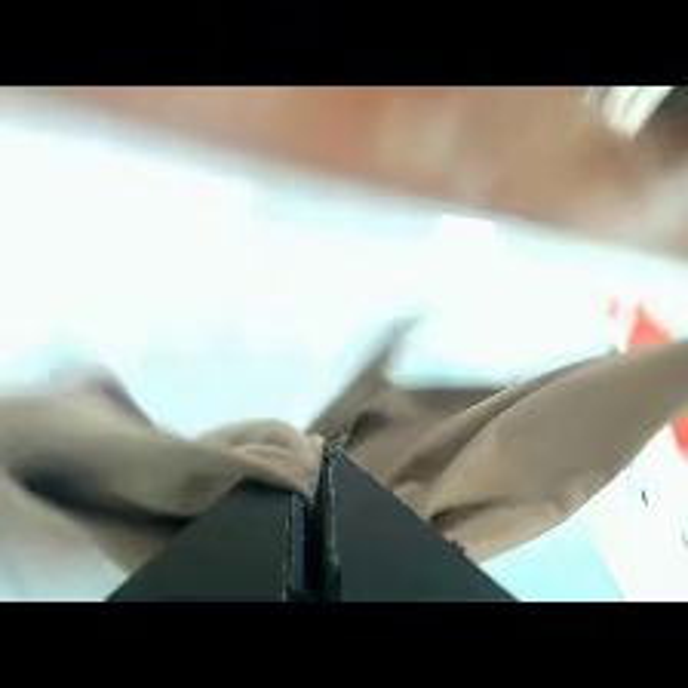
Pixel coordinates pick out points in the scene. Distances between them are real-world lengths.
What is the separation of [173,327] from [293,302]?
137mm

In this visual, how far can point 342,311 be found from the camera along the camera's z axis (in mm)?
734

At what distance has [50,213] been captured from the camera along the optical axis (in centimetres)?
55.9

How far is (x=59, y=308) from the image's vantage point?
1.802 feet

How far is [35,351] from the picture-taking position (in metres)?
0.527

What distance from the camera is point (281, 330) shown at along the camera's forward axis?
679 mm

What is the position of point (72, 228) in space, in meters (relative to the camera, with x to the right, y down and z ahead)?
(-0.193, -0.099, 0.573)

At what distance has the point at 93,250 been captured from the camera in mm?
580

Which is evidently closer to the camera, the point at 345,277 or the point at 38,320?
the point at 38,320

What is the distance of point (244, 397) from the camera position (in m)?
0.628

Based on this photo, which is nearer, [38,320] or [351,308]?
[38,320]

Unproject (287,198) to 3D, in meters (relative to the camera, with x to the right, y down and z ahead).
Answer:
(-0.034, -0.159, 0.741)

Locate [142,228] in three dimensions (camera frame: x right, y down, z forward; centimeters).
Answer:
(-14.7, -10.5, 60.9)

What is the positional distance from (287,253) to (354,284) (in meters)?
0.084

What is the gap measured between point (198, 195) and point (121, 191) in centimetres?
7.8

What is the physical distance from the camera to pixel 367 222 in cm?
80.4

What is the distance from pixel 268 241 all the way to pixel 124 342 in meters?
0.192

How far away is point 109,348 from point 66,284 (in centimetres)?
5.8

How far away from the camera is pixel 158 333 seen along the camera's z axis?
0.596 m

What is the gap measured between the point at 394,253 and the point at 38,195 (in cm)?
39.2
